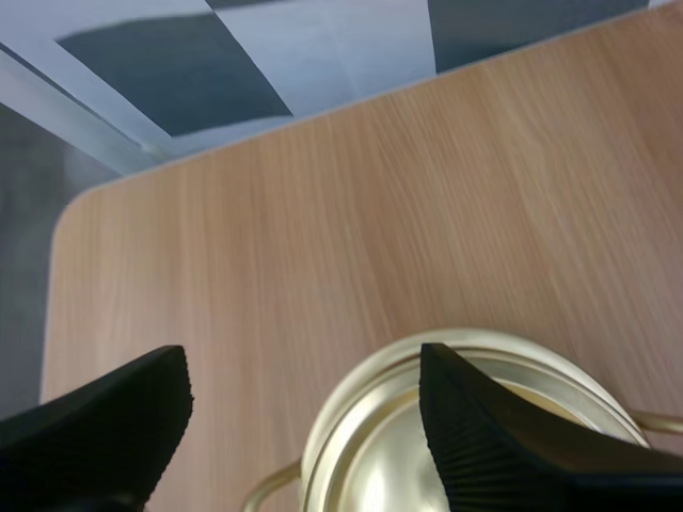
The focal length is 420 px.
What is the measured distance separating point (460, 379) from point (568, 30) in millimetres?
341

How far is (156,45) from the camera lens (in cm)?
34.5

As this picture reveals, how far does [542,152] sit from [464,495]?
0.277m

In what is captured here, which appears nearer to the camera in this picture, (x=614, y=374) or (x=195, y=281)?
(x=614, y=374)

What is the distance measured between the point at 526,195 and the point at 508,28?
0.133 meters

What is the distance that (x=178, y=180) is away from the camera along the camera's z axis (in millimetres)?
383

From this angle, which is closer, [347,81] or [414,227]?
[414,227]

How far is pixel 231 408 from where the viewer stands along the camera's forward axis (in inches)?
12.31

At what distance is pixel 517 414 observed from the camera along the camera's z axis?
7.2 centimetres

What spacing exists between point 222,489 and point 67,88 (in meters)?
0.393

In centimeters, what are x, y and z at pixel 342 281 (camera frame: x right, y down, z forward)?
(-0.5, 2.0, 31.6)

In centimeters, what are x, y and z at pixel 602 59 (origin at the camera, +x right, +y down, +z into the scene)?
(18.9, -14.6, 30.6)

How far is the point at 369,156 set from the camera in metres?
0.337

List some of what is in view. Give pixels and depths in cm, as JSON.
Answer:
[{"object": "lidded pot", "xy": [362, 469], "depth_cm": 22.3}]

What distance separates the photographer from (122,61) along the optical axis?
365 millimetres

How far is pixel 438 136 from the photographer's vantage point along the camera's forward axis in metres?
0.326

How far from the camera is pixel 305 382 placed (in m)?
0.303

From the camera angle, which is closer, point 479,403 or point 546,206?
point 479,403
